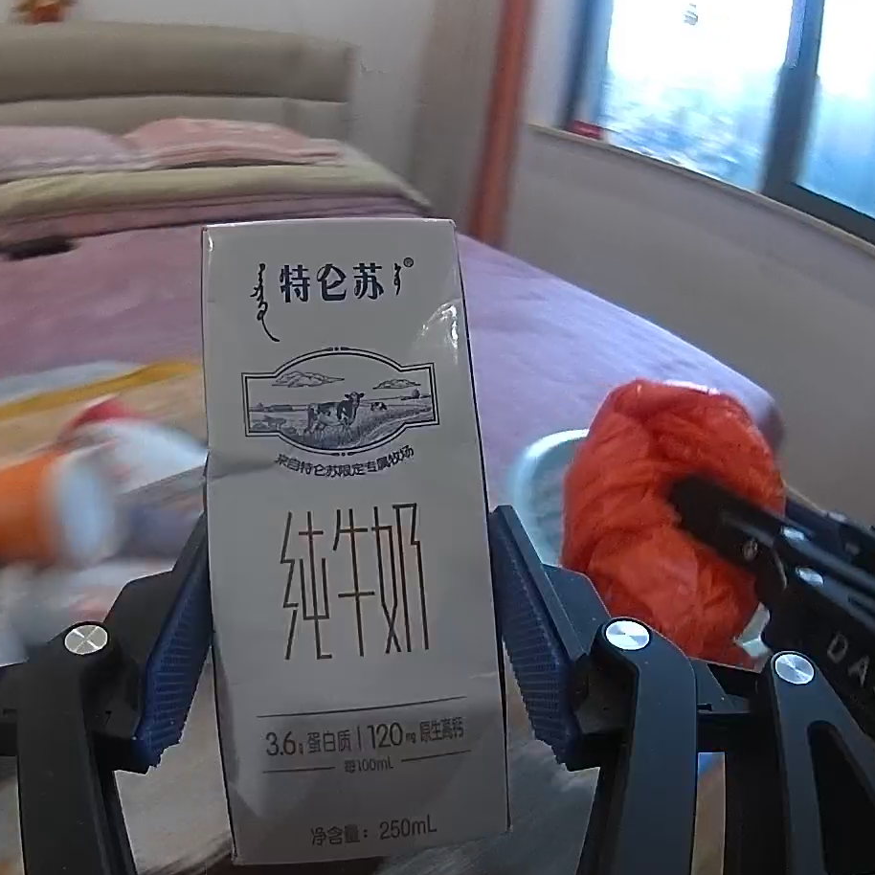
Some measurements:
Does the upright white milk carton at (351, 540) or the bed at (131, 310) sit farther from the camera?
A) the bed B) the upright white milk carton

A

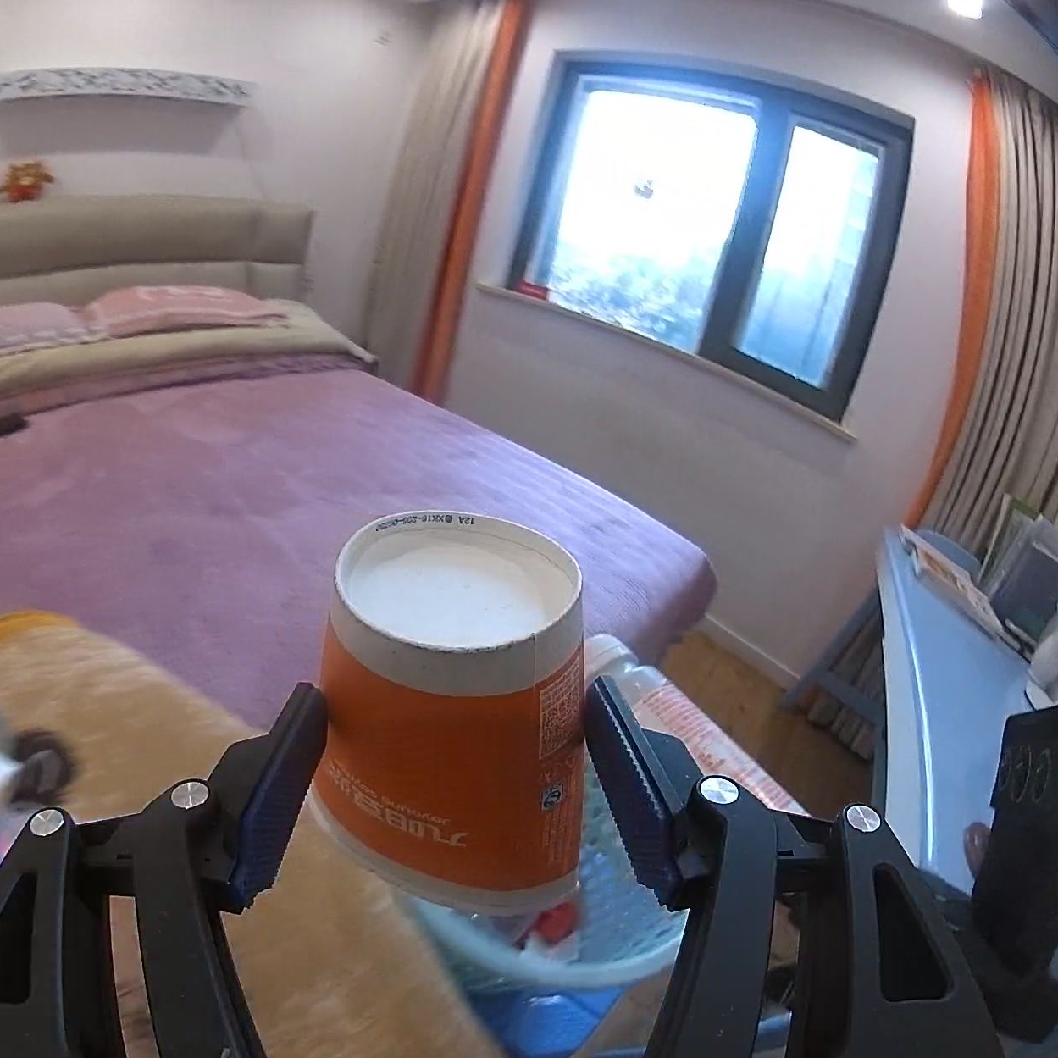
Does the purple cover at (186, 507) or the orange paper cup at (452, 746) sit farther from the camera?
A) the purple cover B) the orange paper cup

A

